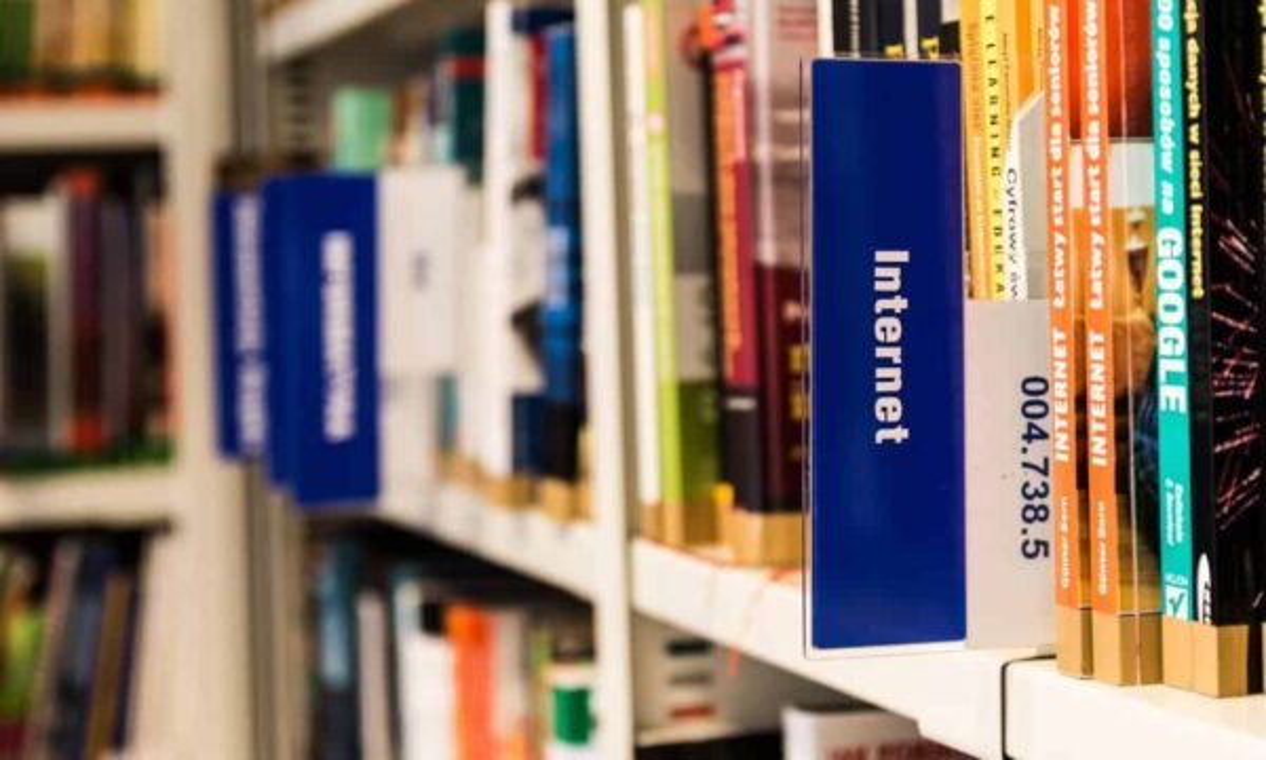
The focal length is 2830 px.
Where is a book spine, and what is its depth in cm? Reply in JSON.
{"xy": [562, 262], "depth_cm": 143.4}
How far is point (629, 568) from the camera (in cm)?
136.3
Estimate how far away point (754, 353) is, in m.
1.23
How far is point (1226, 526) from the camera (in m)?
0.99
